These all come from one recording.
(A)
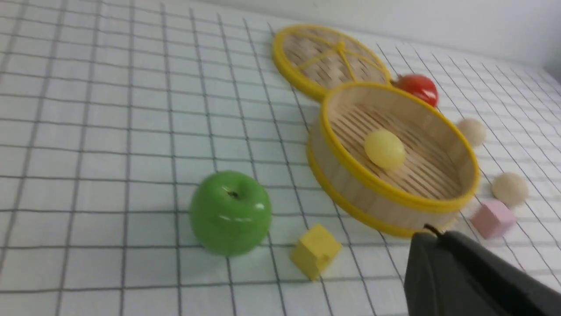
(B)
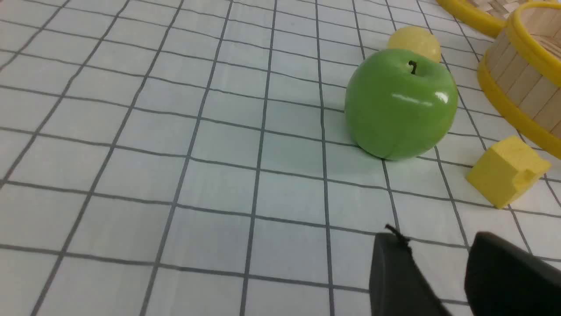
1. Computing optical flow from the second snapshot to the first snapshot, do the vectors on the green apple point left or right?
left
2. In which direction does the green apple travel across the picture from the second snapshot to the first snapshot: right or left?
left
